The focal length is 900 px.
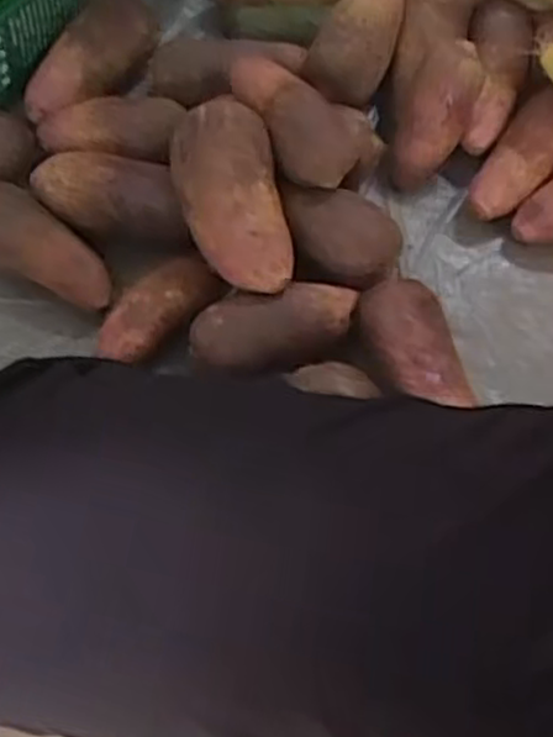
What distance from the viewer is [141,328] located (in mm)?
740

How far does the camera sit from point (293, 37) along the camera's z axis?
2.981 ft

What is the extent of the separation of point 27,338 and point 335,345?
26.4 cm

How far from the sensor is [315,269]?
2.526 ft

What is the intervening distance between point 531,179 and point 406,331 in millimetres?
216

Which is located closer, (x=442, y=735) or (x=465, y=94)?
(x=442, y=735)

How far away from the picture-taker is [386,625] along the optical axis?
29.5cm

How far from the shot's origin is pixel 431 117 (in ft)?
2.73

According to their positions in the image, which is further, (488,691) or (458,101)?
(458,101)

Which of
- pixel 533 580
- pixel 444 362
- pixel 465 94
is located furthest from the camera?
pixel 465 94

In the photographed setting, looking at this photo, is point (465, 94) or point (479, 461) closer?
point (479, 461)

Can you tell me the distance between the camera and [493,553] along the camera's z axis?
31.0 cm

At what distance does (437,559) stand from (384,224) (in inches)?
20.28

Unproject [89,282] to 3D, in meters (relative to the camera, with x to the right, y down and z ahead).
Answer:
(-0.161, -0.076, 0.771)

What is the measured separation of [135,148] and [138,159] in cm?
1.8

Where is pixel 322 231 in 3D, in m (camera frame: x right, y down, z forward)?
(0.040, -0.119, 0.767)

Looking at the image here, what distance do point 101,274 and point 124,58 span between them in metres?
0.24

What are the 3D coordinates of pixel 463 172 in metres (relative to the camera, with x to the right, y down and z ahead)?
(0.187, -0.197, 0.886)

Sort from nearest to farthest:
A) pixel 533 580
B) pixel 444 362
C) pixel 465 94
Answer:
pixel 533 580 < pixel 444 362 < pixel 465 94

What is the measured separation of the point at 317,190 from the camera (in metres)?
0.77

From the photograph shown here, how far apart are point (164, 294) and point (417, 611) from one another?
488 mm

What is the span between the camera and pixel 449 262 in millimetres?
845

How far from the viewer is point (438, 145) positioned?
0.84 meters
